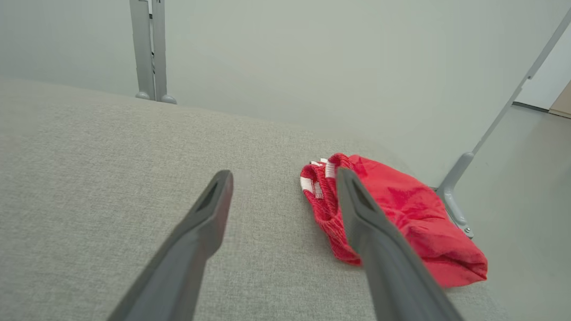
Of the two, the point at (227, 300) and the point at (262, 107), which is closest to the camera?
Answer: point at (227, 300)
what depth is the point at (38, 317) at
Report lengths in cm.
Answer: 15.1
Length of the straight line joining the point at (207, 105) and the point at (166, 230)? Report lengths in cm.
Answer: 58.0
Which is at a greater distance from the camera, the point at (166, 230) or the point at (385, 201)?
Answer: point at (385, 201)
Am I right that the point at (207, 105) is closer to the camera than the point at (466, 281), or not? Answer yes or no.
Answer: No
